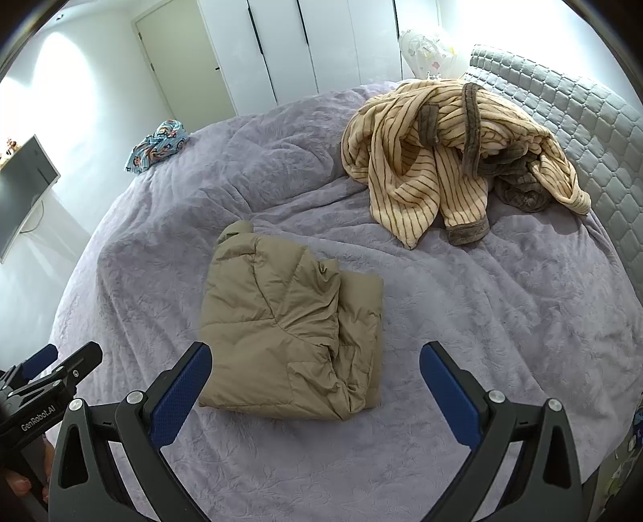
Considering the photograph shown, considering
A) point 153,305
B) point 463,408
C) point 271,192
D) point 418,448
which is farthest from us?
point 271,192

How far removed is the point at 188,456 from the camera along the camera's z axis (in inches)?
11.14

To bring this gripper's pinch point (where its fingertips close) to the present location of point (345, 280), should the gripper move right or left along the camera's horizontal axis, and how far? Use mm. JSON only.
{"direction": "right", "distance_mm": 47}

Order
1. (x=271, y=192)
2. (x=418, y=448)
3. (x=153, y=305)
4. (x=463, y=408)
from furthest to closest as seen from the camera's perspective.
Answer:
(x=271, y=192)
(x=153, y=305)
(x=418, y=448)
(x=463, y=408)

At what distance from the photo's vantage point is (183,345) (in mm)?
405

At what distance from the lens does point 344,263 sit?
0.50m

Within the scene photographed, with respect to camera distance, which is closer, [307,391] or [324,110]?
[307,391]

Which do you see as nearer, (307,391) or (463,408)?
(463,408)

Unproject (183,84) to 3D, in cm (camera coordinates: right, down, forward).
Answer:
(-131.4, -188.4, 165.6)

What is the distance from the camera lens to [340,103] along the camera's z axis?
0.56 m

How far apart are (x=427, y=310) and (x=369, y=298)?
14.5 centimetres

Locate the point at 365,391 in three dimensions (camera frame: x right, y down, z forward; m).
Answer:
(0.064, 0.153, 0.292)

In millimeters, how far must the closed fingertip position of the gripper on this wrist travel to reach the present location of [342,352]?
223

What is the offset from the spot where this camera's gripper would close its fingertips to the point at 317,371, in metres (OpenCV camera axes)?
(0.002, 0.087, 0.169)

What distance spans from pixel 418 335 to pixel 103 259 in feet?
2.45

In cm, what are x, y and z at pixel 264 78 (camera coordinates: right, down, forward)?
(-36.7, -140.5, 134.7)

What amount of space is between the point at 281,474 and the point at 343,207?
1.841 ft

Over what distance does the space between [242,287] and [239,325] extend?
5.9 cm

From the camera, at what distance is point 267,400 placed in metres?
0.28

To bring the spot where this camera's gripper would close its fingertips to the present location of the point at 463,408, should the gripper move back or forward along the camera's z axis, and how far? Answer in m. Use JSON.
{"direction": "back", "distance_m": 0.061}

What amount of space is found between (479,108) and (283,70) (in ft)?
5.06

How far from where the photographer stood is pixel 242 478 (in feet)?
0.92

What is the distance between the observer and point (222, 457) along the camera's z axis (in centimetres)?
30.0

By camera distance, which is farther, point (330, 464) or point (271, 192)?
point (271, 192)

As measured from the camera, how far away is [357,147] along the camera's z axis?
0.55 metres

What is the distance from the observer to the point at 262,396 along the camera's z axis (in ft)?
0.93

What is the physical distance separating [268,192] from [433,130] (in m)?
0.43
